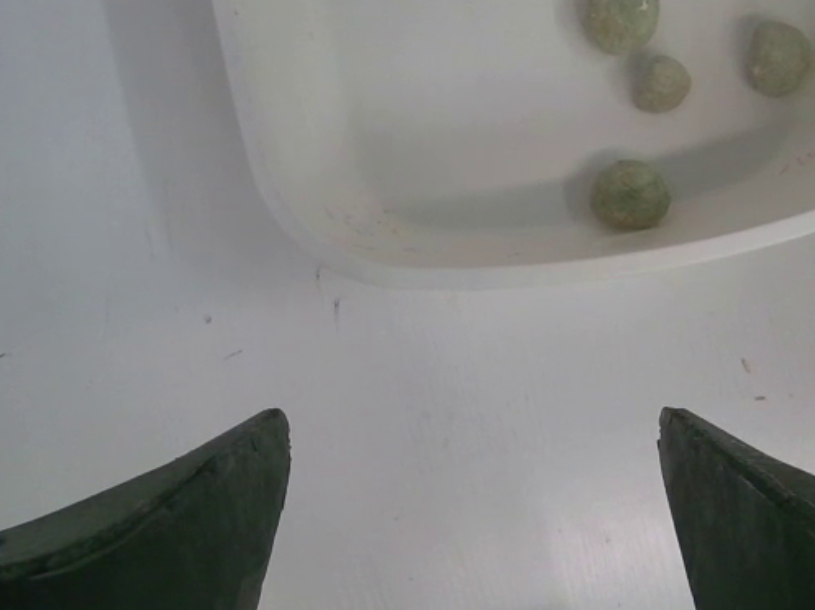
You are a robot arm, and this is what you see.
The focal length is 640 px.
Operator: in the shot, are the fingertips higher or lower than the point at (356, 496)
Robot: higher
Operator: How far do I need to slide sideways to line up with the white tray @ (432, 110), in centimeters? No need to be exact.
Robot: 2 cm to the left
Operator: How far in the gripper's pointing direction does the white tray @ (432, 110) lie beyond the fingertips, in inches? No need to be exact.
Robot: 8 in
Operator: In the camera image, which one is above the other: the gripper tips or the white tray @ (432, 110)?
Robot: the white tray @ (432, 110)
